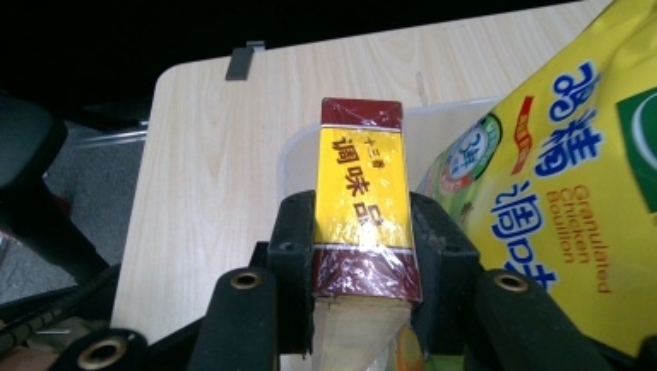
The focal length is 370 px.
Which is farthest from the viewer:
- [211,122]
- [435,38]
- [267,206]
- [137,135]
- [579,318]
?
[137,135]

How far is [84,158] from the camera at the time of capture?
1.186 m

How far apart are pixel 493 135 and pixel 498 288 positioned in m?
0.112

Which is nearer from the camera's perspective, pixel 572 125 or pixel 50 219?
pixel 572 125

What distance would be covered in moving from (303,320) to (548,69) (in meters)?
0.137

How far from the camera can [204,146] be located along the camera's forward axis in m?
0.325

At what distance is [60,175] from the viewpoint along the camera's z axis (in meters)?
1.157

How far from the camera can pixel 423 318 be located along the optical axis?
0.078 meters

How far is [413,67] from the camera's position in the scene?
1.146 feet

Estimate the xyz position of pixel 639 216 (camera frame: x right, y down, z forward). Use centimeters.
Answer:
(7.6, 0.8, 9.2)

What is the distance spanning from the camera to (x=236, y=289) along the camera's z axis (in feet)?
0.216

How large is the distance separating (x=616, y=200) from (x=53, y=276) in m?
1.203

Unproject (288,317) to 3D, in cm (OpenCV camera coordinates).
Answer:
(-0.8, 2.6, 7.4)

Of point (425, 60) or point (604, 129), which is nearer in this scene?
point (604, 129)

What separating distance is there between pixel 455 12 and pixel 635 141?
85.0 centimetres

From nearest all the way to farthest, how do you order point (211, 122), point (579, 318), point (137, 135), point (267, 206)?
point (579, 318)
point (267, 206)
point (211, 122)
point (137, 135)

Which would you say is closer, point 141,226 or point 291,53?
point 141,226

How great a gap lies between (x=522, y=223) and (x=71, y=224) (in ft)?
1.529

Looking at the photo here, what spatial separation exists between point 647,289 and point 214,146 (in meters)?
0.299

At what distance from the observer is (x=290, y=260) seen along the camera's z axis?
7.2 centimetres

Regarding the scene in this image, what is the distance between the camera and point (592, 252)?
0.101 meters

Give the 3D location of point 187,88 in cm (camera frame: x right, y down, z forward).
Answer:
(-13.9, -9.6, 36.5)

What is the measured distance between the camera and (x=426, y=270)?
0.077 m
